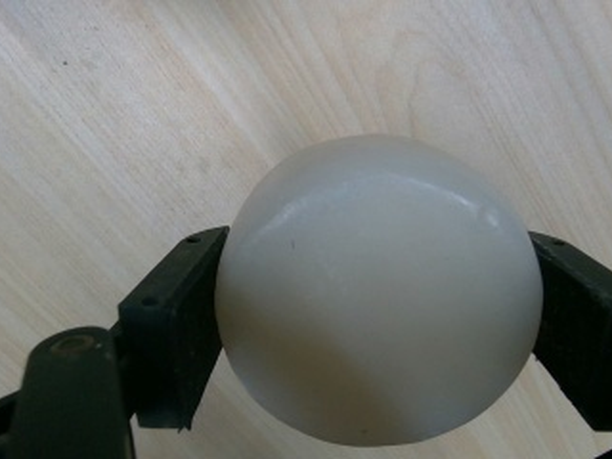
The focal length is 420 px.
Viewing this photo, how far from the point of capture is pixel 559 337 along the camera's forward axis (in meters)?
0.077

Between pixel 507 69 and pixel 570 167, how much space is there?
0.157 feet

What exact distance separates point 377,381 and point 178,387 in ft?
0.121

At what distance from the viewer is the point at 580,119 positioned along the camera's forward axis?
154 millimetres

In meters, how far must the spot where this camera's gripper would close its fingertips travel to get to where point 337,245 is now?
0.041

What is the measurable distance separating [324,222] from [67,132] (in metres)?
0.131

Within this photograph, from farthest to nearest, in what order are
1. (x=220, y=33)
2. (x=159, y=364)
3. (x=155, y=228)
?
1. (x=155, y=228)
2. (x=220, y=33)
3. (x=159, y=364)

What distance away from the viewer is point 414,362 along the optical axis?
0.258 feet

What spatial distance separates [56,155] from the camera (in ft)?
0.530

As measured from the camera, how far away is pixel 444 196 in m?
0.069

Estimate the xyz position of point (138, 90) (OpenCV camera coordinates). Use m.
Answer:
(-0.060, -0.050, 0.154)

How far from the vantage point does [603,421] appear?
69 mm

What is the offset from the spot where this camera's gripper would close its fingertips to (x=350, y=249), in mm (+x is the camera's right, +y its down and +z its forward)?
(-9, -3, -39)

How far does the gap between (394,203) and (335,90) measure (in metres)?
0.095

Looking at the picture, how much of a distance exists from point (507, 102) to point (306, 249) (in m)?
0.122

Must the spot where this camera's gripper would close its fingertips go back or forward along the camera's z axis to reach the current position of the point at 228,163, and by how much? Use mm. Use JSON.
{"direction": "forward", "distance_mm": 50}

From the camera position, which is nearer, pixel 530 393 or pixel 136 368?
pixel 136 368

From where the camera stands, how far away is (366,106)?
0.154 metres

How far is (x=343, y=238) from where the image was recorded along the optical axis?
0.235 feet

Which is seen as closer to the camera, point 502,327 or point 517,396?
point 502,327

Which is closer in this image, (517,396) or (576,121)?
(576,121)

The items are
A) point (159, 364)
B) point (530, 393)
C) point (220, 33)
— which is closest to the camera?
point (159, 364)

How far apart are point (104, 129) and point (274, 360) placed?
0.119m

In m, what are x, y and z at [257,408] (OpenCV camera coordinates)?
(-0.023, 0.084, 0.198)

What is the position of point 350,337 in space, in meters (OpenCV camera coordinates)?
(0.009, 0.020, 0.078)

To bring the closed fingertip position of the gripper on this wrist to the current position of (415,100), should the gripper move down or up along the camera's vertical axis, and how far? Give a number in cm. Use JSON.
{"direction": "up", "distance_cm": 5.5}

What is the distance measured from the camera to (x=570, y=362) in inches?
2.92
